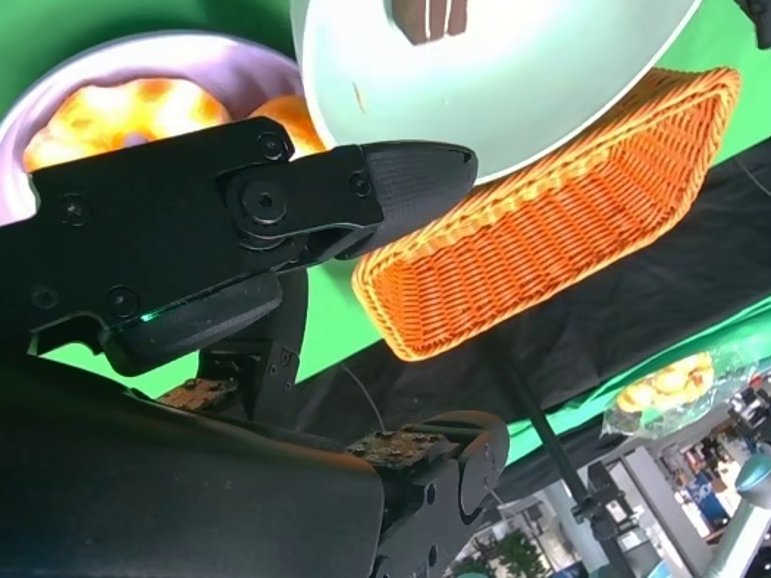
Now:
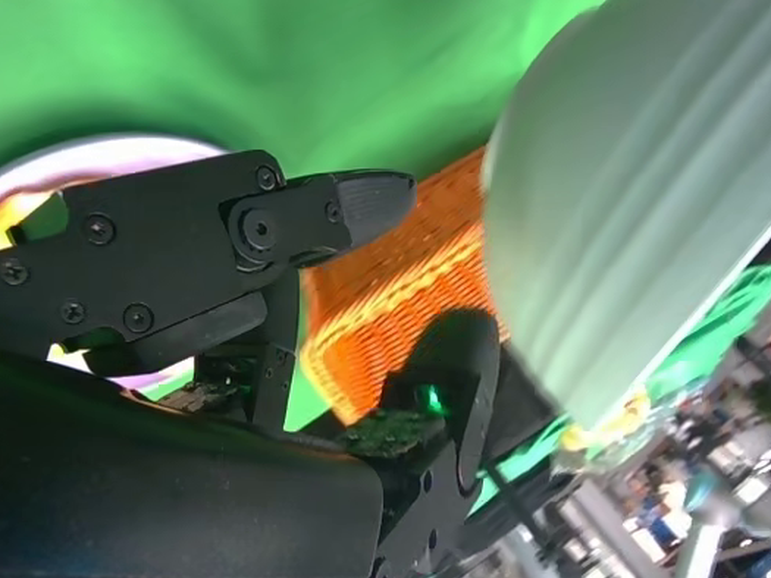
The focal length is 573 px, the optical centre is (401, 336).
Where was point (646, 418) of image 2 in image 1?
[709, 389]
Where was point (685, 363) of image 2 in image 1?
[761, 337]
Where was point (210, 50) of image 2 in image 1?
out of view
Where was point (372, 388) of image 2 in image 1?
[423, 321]
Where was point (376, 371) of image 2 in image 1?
[430, 305]
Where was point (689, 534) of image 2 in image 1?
[737, 513]
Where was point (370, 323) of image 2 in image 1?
[429, 256]
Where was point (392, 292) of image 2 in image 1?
[450, 222]
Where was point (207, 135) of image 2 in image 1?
[277, 41]
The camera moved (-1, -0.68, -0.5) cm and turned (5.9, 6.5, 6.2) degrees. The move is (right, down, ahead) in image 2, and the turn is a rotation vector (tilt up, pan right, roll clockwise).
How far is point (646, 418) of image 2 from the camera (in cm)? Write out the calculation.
Same point in image 1: (709, 389)
Lens distortion: small
With the camera's turn undone = (709, 389) rotated by (-5.9, -6.5, -6.2) degrees = (640, 416)
Shift in x = 640 - 646 = -6 px, too small to triangulate
Depth ≈ 104.7 cm
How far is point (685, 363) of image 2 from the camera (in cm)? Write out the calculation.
Same point in image 1: (761, 337)
Lens distortion: small
With the camera's turn undone = (761, 337) rotated by (-5.9, -6.5, -6.2) degrees = (678, 361)
Shift in x = 678 - 685 = -7 px, too small to triangulate
Depth ≈ 108.5 cm
